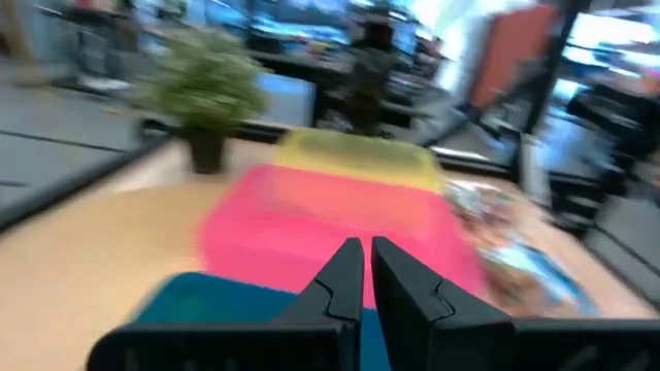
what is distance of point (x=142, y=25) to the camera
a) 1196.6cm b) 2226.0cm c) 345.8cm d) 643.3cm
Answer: c) 345.8cm
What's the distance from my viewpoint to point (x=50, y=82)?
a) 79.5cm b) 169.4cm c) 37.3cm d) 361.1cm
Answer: d) 361.1cm
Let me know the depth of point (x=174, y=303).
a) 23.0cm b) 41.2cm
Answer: a) 23.0cm
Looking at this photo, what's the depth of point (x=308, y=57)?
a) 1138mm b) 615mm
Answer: a) 1138mm
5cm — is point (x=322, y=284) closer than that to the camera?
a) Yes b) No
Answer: b) No
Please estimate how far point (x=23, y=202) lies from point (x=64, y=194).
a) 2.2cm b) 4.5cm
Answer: b) 4.5cm
